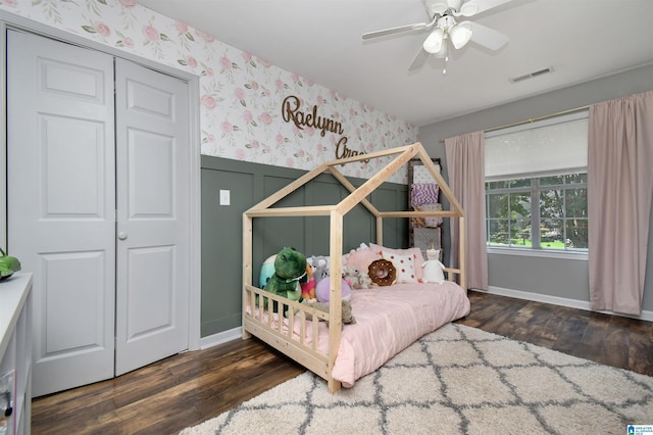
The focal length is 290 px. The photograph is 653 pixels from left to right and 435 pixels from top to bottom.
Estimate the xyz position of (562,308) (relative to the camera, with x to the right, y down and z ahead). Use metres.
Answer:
(2.50, 0.97, 3.10)

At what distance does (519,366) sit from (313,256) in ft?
5.55

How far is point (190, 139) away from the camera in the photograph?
215 cm

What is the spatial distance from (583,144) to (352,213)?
8.26 ft

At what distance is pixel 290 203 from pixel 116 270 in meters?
1.43

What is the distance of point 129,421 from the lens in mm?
1415

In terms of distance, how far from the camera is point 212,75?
88.6 inches

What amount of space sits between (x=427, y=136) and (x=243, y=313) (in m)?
3.52

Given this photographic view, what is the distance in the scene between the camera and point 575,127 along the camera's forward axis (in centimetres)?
311

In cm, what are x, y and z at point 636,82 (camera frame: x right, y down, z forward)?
(292, -127, 276)

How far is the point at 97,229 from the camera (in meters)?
1.76

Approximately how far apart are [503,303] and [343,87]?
2.96 m

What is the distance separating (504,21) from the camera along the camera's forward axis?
2062 millimetres

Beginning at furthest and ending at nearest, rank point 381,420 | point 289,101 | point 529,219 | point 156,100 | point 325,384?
point 529,219 > point 289,101 > point 156,100 > point 325,384 > point 381,420

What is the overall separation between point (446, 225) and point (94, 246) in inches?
152

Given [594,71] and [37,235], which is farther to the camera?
[594,71]

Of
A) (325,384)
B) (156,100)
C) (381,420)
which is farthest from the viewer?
(156,100)

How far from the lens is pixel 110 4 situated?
1792 millimetres

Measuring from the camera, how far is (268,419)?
140 centimetres

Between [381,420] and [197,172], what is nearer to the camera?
[381,420]

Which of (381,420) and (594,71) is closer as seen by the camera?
(381,420)

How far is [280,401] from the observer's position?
1.53 metres

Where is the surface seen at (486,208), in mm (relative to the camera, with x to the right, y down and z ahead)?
(2109, -115, 3867)
